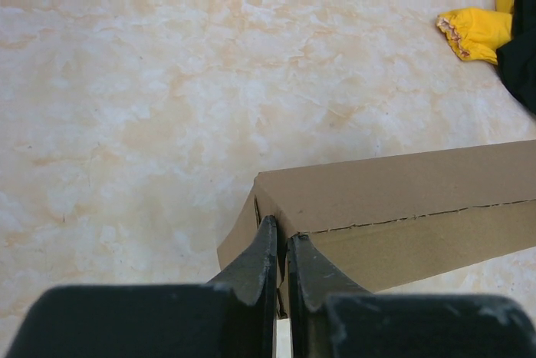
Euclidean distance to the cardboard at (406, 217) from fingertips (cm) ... 5
